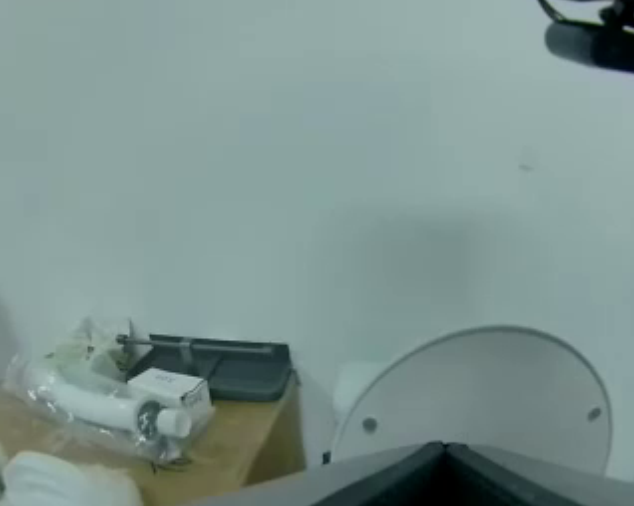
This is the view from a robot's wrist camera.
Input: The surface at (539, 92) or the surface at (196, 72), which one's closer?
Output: the surface at (539, 92)
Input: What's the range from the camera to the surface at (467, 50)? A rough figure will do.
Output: 45 cm
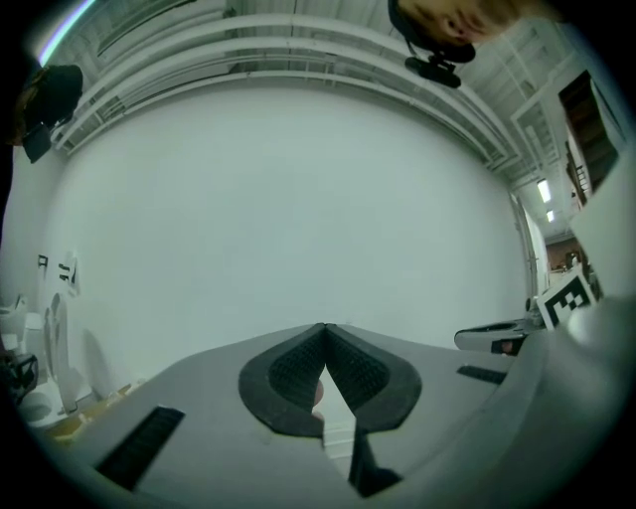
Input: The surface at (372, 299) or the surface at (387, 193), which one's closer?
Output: the surface at (372, 299)
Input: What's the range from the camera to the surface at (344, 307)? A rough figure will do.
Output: 47 cm
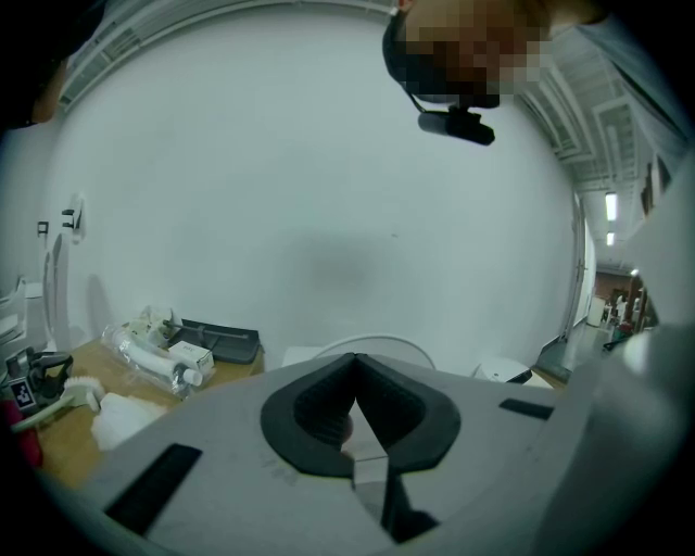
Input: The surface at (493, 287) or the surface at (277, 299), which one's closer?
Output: the surface at (277, 299)
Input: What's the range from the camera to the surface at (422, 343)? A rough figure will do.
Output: 56 cm
